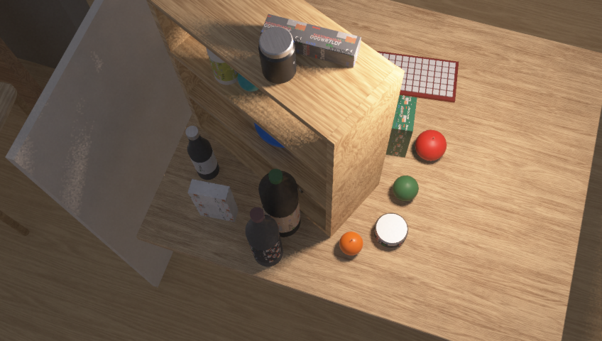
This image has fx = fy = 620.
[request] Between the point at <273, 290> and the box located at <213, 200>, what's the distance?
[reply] 91 centimetres
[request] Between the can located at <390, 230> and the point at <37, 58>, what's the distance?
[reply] 188 centimetres
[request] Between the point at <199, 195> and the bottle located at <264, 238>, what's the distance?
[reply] 21 centimetres
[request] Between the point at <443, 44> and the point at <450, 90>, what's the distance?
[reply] 17 centimetres
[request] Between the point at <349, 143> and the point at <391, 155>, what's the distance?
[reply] 54 centimetres
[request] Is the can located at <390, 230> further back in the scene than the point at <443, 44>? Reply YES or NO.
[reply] NO
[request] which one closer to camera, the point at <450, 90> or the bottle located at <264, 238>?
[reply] The bottle located at <264, 238>
